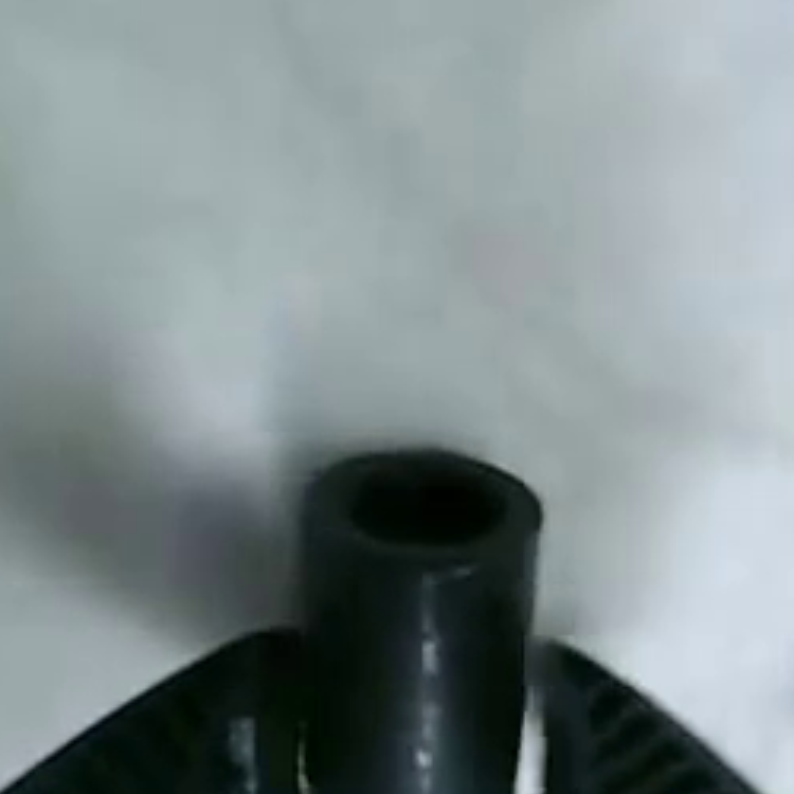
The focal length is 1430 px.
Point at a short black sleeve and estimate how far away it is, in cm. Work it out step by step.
Pixel: (423, 627)
Edge pixels: (304, 681), (530, 687)
Size in pixels = √((530 - 304)² + (687 - 681)²) = 226 px
Physical size ≈ 1.9 cm
Depth = focal length × physical size / size in pixels = 1430 × 1.9 / 226 = 12.0 cm
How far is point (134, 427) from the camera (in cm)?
11.1
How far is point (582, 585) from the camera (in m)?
0.12
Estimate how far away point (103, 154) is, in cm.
10.1
